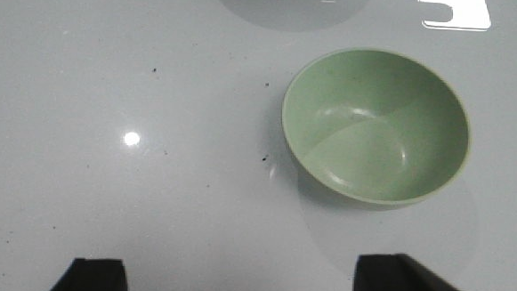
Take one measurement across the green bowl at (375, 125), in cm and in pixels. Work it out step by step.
True span: about 13.4 cm
Edges: (285, 96), (465, 156)
Span in pixels = sqrt((465 - 285)^2 + (156 - 96)^2) = 190 px
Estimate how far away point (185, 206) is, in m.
0.349
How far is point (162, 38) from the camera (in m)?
0.432
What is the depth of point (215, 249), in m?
0.334
